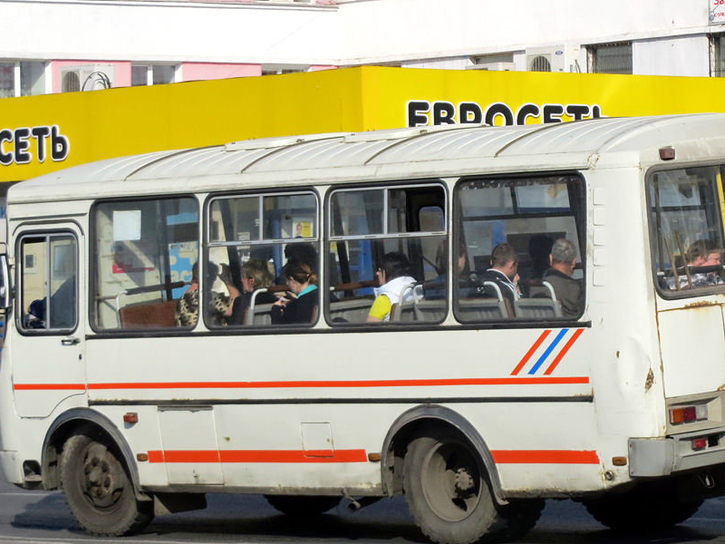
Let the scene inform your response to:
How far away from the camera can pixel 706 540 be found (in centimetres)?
1002

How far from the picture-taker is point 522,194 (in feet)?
31.4

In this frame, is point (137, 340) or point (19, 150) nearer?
point (137, 340)

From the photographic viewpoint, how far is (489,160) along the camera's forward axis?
968 centimetres

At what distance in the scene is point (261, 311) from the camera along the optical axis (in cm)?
1068

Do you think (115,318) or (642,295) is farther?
(115,318)

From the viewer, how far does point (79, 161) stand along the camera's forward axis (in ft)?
84.8

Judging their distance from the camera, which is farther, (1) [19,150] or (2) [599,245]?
(1) [19,150]

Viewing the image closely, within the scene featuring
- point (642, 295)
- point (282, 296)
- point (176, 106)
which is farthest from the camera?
point (176, 106)

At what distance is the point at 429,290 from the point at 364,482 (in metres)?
1.30

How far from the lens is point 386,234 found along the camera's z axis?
1012 centimetres

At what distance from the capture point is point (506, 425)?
9.48 metres

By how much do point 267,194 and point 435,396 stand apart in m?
1.88

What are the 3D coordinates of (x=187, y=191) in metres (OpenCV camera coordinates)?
(-1.20, -0.55, 11.07)

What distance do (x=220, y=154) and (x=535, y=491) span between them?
3.51m

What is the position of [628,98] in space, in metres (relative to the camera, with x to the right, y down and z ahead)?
(4.22, -2.76, 25.52)

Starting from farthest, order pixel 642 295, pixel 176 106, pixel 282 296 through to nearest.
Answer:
1. pixel 176 106
2. pixel 282 296
3. pixel 642 295

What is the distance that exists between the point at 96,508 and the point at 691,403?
482cm

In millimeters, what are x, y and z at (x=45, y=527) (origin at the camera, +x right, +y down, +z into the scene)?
(-2449, 1973, 12590)

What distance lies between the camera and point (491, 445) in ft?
31.4

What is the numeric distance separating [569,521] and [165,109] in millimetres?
14596

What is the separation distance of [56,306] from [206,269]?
60.6 inches

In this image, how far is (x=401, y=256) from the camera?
10.1 m
